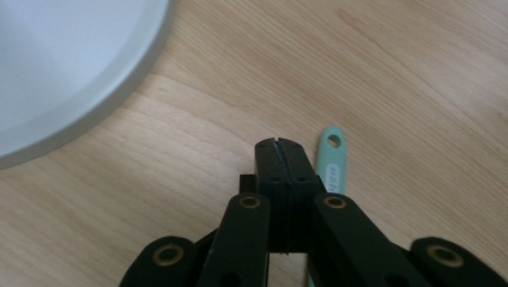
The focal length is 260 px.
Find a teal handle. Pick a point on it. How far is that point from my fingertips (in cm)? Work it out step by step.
Where the fingertips would meet: at (274, 158), depth ≈ 11.2 cm
Teal handle: at (331, 160), depth ≈ 13.5 cm
Forward = object depth − fingertip depth = 13.5 − 11.2 = 2.3 cm
Right of the fingertips ≈ 3.1 cm
Down from the fingertips ≈ 0.3 cm
Total distance = √(forward² + right² + down²) = √(2.3² + 3.1² + 0.3²) = 3.9 cm
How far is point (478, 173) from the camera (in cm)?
14.6
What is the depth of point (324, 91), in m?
0.148
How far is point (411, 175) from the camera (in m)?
0.141
